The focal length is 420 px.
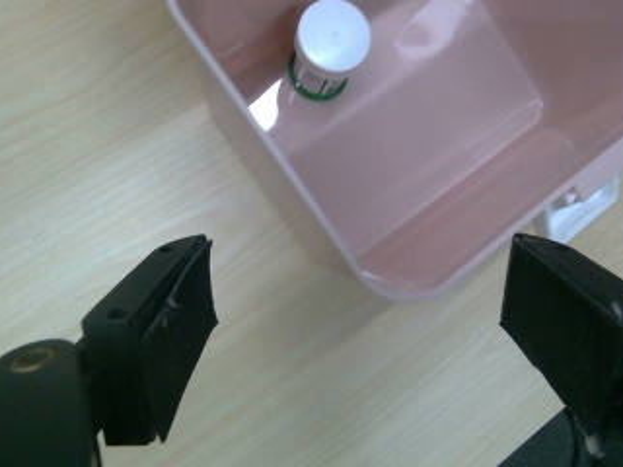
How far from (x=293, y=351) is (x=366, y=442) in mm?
81

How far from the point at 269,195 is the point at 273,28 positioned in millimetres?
110

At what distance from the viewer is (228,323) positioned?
268mm

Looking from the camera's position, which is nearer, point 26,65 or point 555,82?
point 26,65

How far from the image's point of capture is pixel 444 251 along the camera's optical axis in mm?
194

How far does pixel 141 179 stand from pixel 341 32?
146mm

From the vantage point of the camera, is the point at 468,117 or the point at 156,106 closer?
the point at 156,106

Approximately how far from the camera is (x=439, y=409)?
11.41 inches

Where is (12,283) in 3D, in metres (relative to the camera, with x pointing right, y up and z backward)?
(-0.175, -0.029, -0.248)

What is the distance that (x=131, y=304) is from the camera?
69 millimetres

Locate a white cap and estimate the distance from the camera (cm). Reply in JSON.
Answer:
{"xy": [331, 49], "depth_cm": 22.5}

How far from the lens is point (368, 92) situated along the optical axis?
0.28 meters

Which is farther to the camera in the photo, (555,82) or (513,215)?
(555,82)

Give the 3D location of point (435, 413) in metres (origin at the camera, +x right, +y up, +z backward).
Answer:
(0.085, -0.124, -0.289)

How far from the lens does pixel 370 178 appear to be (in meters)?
0.28

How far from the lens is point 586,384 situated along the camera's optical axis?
0.07 meters

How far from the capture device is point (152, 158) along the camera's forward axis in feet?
0.86

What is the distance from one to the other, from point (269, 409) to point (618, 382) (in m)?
0.24
